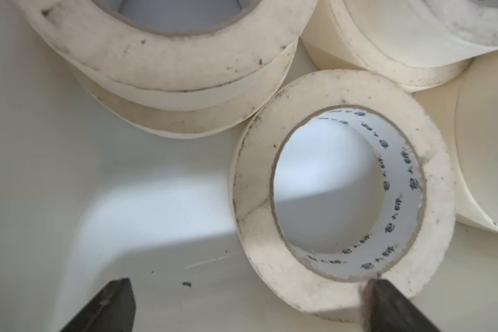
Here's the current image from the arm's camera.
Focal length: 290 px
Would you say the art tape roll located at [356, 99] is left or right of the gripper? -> Right.
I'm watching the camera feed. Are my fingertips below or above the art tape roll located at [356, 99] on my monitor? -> The fingertips appear below the art tape roll located at [356, 99] in the photo.
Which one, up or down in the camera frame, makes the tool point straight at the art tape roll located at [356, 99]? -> It has to go up to point at the art tape roll located at [356, 99].
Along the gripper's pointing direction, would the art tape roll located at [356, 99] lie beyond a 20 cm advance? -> Nope
